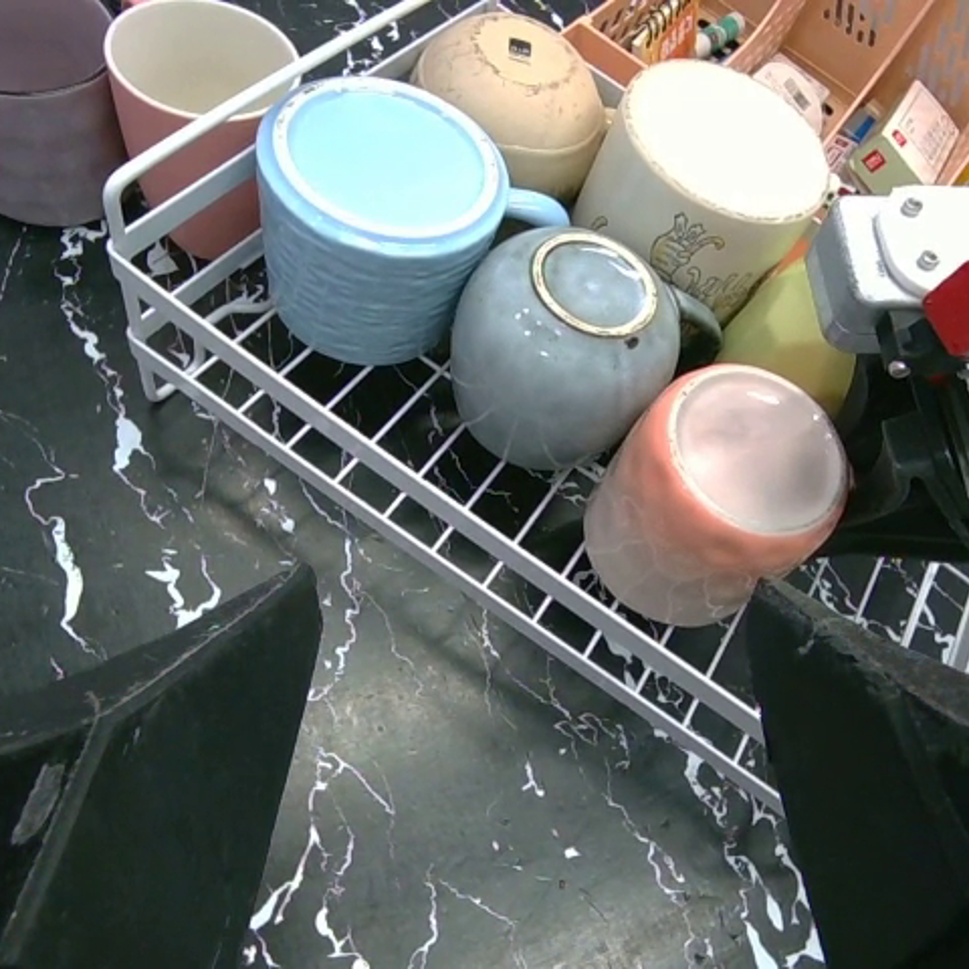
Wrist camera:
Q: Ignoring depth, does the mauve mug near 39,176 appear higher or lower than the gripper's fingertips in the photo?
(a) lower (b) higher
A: (b) higher
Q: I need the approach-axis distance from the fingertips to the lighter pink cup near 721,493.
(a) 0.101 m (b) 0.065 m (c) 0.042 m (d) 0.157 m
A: (a) 0.101 m
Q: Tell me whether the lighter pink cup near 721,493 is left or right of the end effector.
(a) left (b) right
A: (b) right
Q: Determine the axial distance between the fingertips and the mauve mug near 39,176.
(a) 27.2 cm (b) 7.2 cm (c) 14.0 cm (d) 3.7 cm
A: (a) 27.2 cm
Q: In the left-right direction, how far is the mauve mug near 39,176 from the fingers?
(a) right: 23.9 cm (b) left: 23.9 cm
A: (b) left: 23.9 cm
